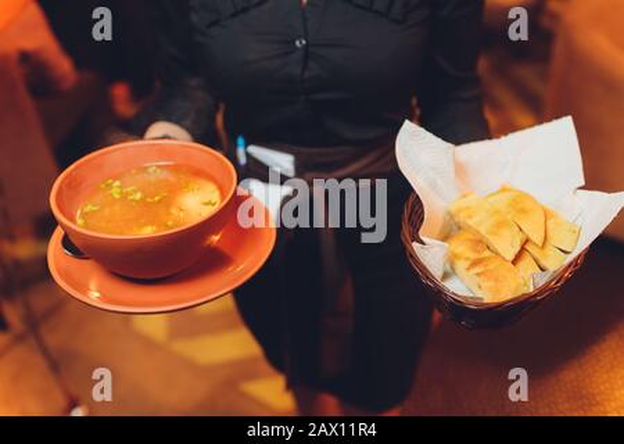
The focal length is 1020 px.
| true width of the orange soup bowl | 149mm |
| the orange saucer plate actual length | 188mm |
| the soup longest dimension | 121mm |
